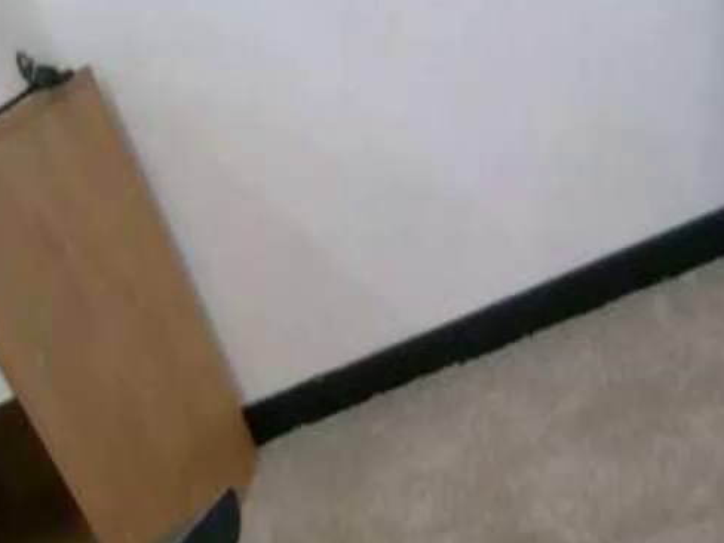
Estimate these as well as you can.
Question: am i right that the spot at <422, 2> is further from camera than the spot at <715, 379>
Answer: Yes

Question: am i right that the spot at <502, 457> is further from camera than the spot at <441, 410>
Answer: No

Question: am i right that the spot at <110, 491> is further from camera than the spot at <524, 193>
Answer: No

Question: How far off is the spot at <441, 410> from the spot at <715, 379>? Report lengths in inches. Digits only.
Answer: 13.1

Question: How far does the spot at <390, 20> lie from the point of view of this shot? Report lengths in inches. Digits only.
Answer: 33.6

